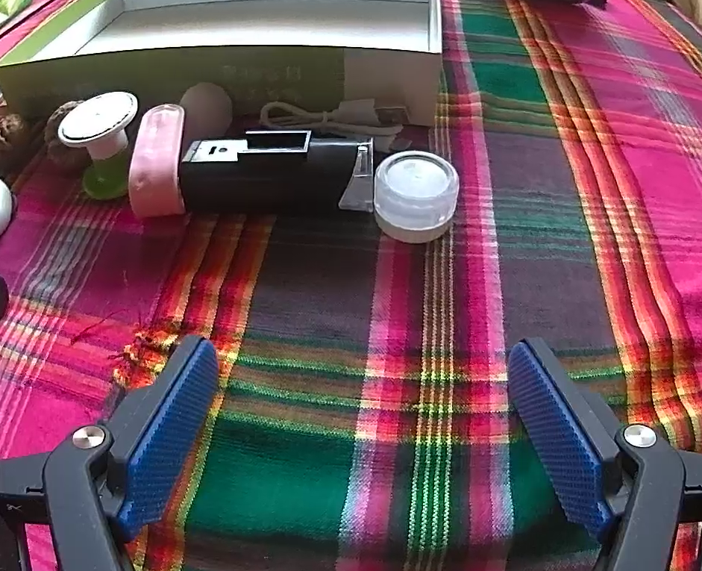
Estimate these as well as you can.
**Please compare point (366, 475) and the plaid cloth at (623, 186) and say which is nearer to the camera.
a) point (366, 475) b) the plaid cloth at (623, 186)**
a

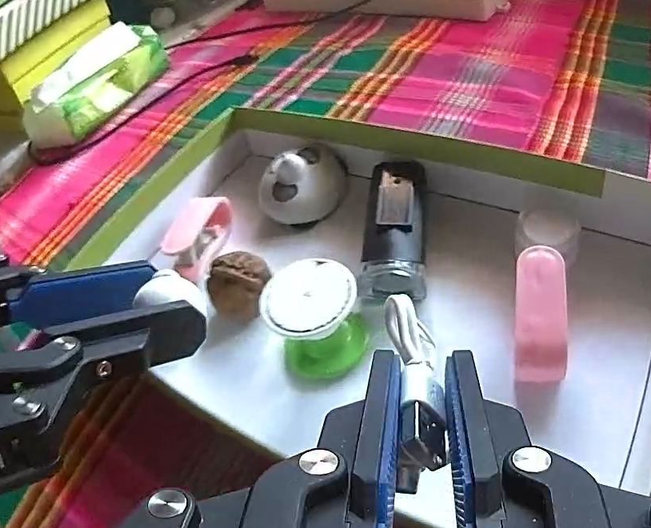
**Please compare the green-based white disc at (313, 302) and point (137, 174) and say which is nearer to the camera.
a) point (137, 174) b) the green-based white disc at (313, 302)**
b

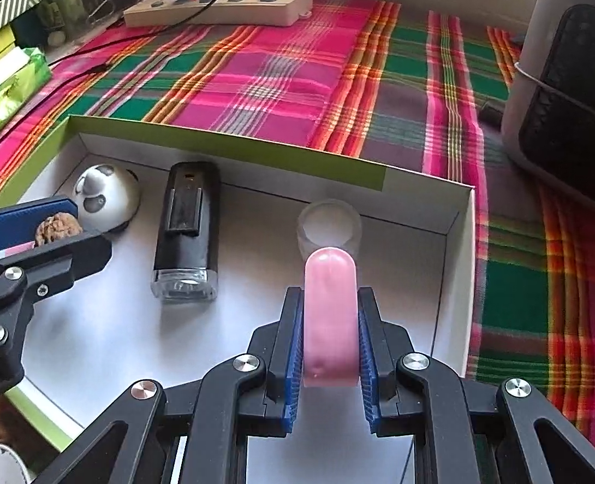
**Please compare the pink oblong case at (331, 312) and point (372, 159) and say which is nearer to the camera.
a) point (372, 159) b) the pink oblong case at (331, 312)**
b

